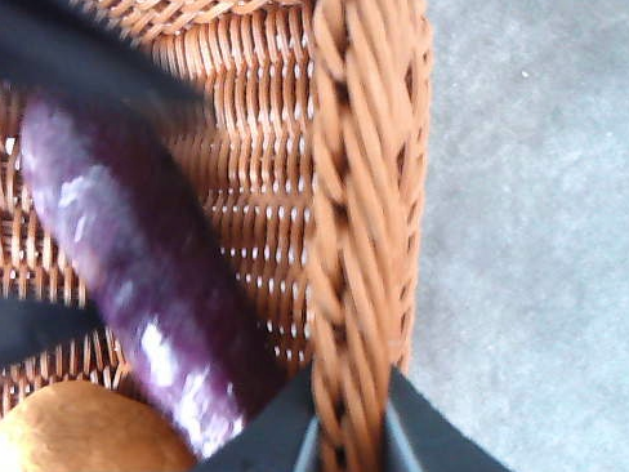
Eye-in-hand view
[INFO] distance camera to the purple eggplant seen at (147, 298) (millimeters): 174
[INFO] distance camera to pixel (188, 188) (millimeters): 199
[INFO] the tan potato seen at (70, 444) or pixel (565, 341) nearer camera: tan potato seen at (70, 444)
